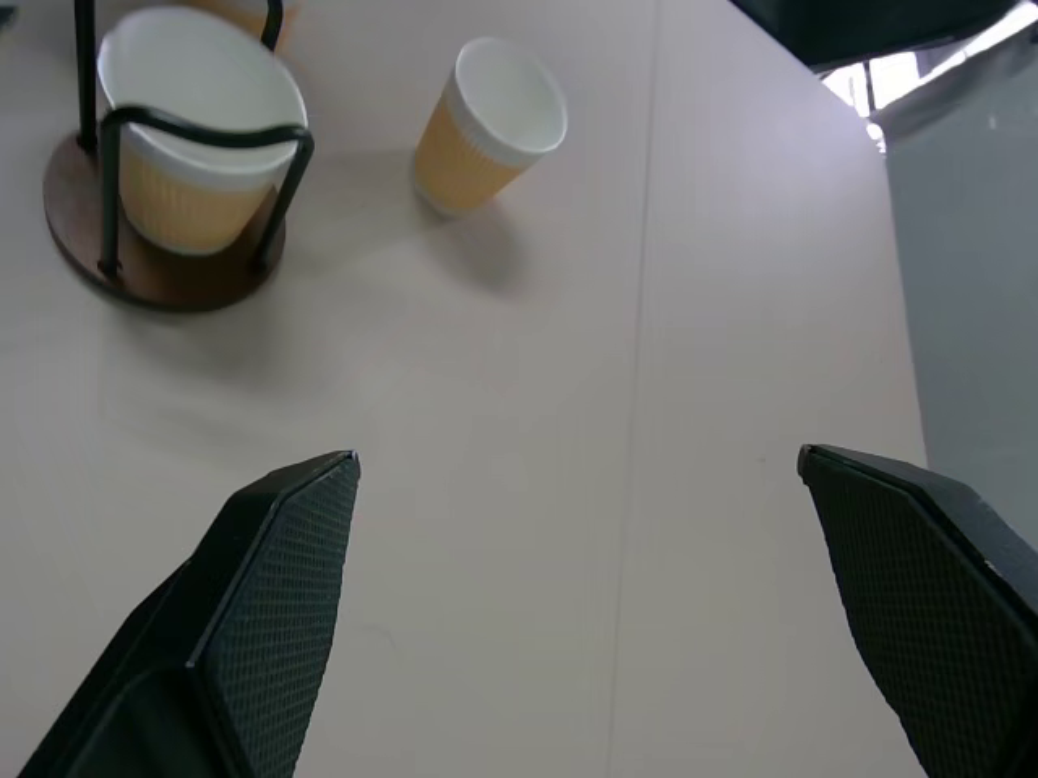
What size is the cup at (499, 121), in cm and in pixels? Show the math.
Real span: about 10.2 cm
Edge pixels: (458, 215), (530, 53)
Apparent span = sqrt((530 - 458)^2 + (215 - 53)^2) = 177 px
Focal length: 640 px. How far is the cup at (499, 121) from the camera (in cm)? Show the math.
Depth = focal length * real span / apparent span = 640 * 10.2 / 177 = 36.9 cm
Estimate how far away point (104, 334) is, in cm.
28.1
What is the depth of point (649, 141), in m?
0.567
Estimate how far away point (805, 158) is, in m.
0.744
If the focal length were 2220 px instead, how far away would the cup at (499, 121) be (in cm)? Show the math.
Depth = focal length * real span / apparent span = 2220 * 10.2 / 177 = 127.9 cm
